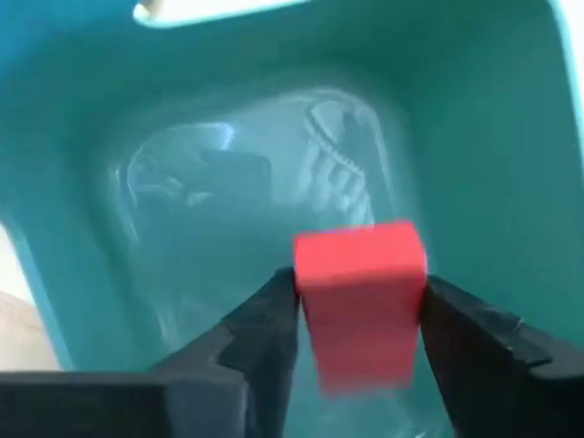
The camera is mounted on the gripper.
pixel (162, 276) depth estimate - 160 millimeters
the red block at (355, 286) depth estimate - 91 millimeters
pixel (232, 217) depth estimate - 161 millimeters
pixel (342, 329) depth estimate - 102 millimeters
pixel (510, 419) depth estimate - 59 millimeters
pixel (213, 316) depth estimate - 165 millimeters
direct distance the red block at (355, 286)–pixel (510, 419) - 41 millimeters
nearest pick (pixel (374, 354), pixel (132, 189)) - pixel (374, 354)
